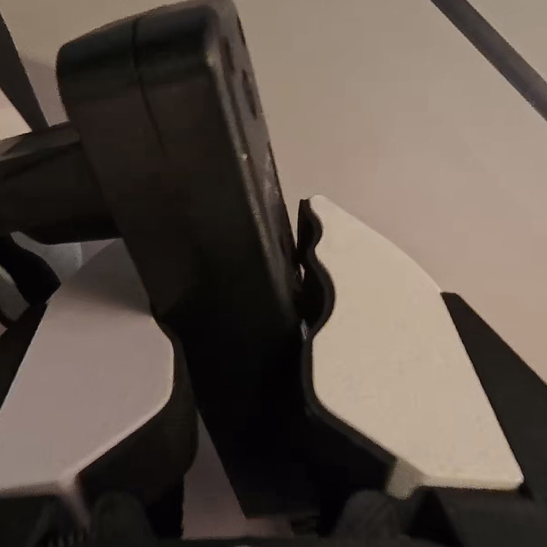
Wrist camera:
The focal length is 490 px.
Who is nearer to the camera, point (545, 354) or point (299, 522)?
point (299, 522)
Who is nearer to the camera, point (287, 499) or point (264, 302)?
point (264, 302)
Who is nearer to the camera, point (420, 289) or point (543, 214)?
point (420, 289)
Find the distance between point (169, 36) and the camera.
~65 mm
If you stretched a string from point (420, 289) straight to point (287, 499), how long would it be?
~56 mm
Judging from the image, how far is point (545, 354) from point (299, 522)?
~153 mm
